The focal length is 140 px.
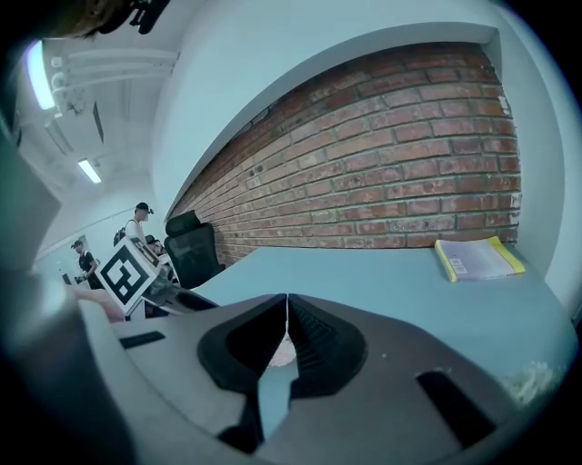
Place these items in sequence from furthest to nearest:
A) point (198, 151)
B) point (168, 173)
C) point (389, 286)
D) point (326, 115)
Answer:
1. point (168, 173)
2. point (198, 151)
3. point (326, 115)
4. point (389, 286)

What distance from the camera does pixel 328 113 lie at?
39.6 cm

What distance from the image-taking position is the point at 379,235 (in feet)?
1.48

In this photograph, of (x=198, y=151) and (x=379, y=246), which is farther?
(x=198, y=151)

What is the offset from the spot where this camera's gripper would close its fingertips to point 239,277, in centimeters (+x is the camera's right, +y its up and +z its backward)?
(-21.2, -16.5, -45.8)

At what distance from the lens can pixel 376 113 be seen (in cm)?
31.4

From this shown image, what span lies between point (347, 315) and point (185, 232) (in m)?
1.37

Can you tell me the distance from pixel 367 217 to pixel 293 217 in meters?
0.33

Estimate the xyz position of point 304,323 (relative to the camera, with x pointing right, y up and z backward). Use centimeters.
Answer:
(1.0, -6.6, -8.3)

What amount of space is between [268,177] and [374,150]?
0.47m

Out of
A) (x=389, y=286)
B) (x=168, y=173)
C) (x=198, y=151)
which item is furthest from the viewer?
(x=168, y=173)

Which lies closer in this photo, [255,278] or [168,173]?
[255,278]

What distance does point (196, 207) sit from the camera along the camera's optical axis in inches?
54.58

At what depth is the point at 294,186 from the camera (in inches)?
23.23

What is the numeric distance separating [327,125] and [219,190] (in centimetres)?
86.7

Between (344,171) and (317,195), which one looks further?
(317,195)

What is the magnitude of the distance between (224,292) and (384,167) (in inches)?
28.42

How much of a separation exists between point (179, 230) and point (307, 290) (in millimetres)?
1218

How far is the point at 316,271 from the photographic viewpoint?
466 millimetres

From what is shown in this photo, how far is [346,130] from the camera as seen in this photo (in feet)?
1.28

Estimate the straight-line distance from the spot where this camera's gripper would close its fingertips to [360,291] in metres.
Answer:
0.30

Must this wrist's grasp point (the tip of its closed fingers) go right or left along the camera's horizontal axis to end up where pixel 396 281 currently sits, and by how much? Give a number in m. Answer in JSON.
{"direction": "right", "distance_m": 0.286}

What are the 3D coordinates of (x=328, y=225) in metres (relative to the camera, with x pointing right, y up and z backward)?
(0.164, 0.010, -0.561)

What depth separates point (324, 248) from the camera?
613 millimetres

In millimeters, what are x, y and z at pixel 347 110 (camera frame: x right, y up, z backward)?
(196, 396, -358)

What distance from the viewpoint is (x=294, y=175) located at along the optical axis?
57.1cm

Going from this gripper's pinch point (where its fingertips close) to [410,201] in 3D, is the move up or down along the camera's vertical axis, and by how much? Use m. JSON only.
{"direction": "up", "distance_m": 0.139}
